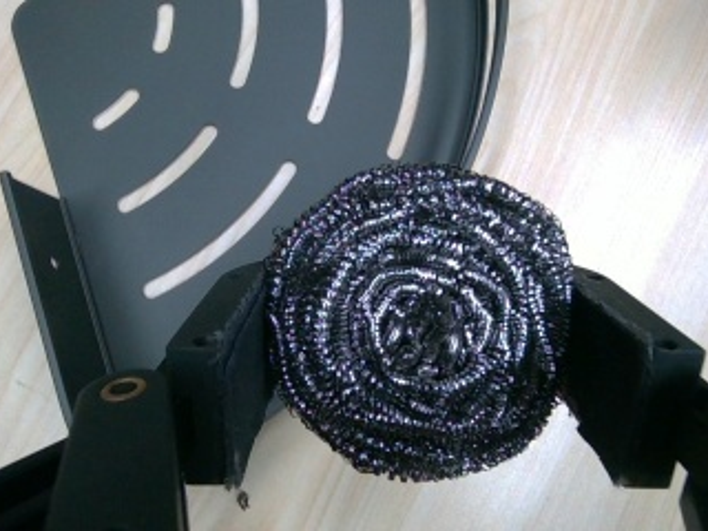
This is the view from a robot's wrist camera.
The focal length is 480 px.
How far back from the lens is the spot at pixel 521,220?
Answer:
The spot at pixel 521,220 sits about 84 mm away.
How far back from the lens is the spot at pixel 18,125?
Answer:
The spot at pixel 18,125 sits about 224 mm away.
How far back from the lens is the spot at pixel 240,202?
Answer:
The spot at pixel 240,202 sits about 219 mm away.
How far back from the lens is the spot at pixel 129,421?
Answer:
The spot at pixel 129,421 sits about 61 mm away.
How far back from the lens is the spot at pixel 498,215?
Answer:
The spot at pixel 498,215 sits about 83 mm away.
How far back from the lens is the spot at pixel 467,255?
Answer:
The spot at pixel 467,255 sits about 82 mm away.
